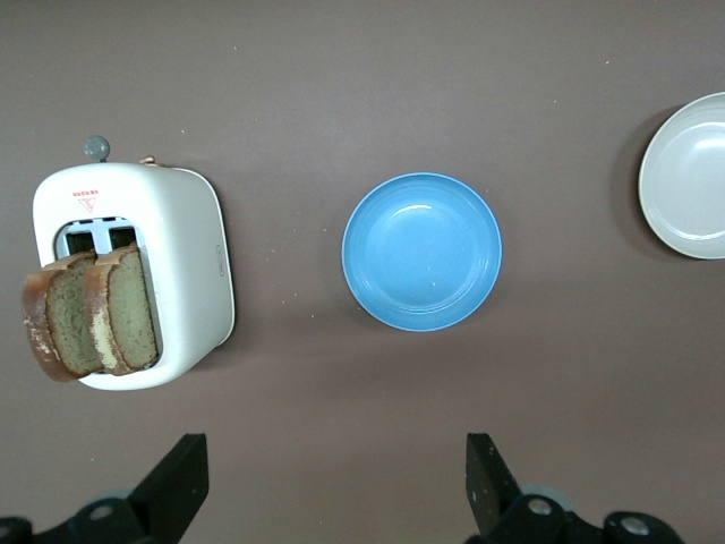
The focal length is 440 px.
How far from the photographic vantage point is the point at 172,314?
1.387ft

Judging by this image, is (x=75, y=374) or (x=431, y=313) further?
(x=431, y=313)

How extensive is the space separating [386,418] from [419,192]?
0.31 meters

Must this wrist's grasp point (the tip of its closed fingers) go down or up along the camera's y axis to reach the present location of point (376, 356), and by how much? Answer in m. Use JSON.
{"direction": "down", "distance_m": 0.045}

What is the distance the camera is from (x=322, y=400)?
60.3cm

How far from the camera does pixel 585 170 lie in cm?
55.1

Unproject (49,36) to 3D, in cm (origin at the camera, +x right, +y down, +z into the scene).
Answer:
(-38.7, -29.3, 53.2)

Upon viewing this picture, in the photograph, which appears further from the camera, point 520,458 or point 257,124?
point 520,458

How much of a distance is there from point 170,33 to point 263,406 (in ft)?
1.61

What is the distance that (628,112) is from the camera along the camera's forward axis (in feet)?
1.77

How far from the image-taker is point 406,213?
1.819ft

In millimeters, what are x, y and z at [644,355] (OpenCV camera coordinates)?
(375, 106, 588)

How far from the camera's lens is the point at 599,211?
559mm

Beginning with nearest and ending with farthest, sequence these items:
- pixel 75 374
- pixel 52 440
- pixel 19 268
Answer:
pixel 75 374 < pixel 19 268 < pixel 52 440

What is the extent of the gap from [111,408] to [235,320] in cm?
22.2

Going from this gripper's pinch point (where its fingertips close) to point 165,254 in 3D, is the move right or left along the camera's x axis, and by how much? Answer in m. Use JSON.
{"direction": "left", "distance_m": 0.180}

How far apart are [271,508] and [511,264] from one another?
0.48m

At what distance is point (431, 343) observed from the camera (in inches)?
23.18

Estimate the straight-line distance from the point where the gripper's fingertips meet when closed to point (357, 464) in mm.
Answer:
496

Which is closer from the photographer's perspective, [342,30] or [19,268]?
[342,30]

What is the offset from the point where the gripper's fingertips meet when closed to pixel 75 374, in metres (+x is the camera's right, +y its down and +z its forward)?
(-0.241, 0.022, 0.212)

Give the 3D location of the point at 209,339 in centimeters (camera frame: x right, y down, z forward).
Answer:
(-17.6, 7.0, 48.9)

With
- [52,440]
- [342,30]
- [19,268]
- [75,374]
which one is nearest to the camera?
[75,374]

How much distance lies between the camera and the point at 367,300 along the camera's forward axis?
0.56m

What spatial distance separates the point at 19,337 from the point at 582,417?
78.0 cm

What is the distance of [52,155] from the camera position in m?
0.55

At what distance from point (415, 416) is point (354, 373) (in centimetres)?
10.5
